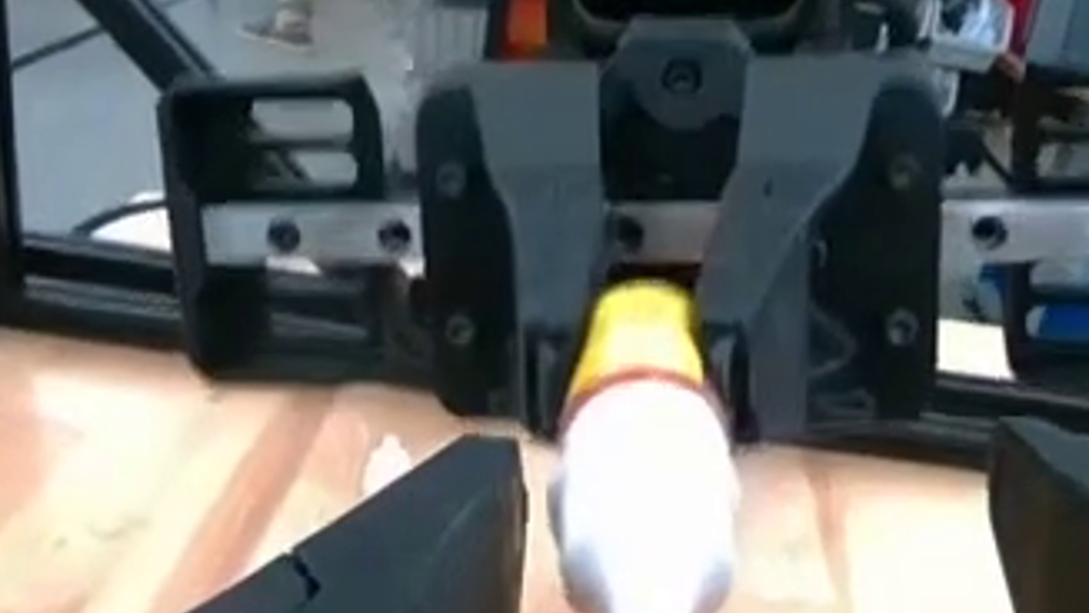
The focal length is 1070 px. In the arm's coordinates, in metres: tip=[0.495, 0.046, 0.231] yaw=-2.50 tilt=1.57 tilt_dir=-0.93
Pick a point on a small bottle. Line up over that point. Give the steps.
Small bottle: pixel (647, 488)
Spot straight below the gripper: below the image
Error right in the image: about -0.012 m
Error up in the image: about -0.023 m, after correcting for the viewing angle (in raw pixels, the point is above the landing spot)
Image right, in the arm's axes = (cos(yaw), sin(yaw)) = (cos(-2.50), sin(-2.50)) = (-0.801, -0.598)
Image up, in the arm's axes = (-sin(yaw), cos(yaw)) = (0.598, -0.801)
Move = error right * image right + error up * image up = -0.012 * (-0.801, -0.598) + (-0.023) * (0.598, -0.801) = (-0.004, 0.026) m
Target = tip + move = (0.495, 0.046) + (-0.004, 0.026) = (0.491, 0.072) m
Length of the move = sqrt((-0.004)^2 + 0.026^2) = 0.026 m
Lined up already (within 0.02 m)? 0.026 >= 0.02, so no
